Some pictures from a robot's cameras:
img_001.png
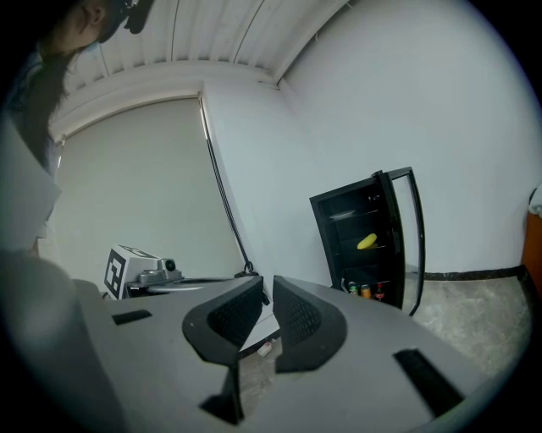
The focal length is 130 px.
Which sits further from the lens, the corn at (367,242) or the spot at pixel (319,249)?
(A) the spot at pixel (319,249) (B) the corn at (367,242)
(A)
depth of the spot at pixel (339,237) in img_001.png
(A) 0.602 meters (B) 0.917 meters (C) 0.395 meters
(B)
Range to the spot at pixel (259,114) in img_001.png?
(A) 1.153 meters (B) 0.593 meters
(A)
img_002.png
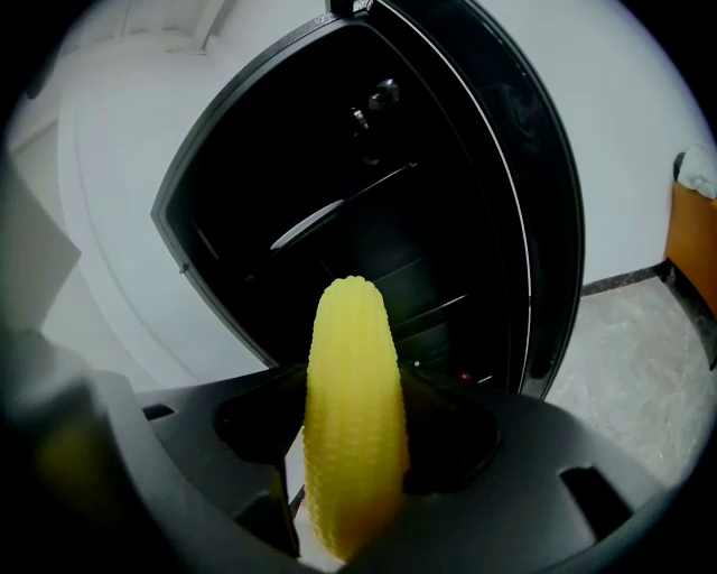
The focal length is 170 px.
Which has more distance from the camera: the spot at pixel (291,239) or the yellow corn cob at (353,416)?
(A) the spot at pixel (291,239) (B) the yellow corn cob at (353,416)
(A)
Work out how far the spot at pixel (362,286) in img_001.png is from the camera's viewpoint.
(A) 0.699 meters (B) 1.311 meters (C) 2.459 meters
(A)
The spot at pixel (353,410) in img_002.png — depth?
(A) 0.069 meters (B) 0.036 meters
(A)
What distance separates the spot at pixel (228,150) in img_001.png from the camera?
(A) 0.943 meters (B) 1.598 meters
(A)
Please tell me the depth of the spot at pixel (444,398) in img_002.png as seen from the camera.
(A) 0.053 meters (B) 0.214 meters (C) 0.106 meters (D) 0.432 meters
(A)
